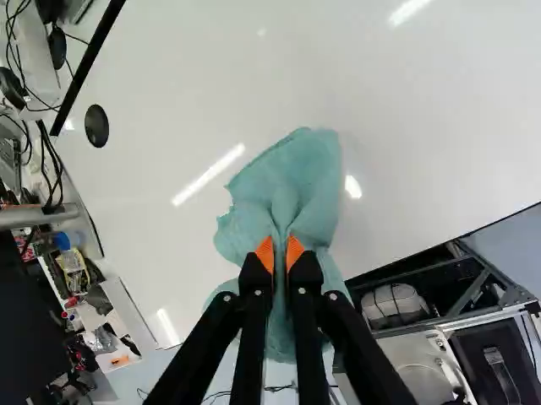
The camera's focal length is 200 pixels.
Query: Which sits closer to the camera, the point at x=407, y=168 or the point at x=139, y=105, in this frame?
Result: point at x=407, y=168
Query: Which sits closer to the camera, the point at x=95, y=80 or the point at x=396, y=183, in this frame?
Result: point at x=396, y=183
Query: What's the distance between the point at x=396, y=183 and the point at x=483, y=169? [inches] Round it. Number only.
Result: 3
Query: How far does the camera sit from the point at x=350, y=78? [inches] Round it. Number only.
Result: 9
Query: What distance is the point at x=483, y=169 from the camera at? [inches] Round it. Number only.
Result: 8
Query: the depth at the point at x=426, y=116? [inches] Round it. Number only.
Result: 8
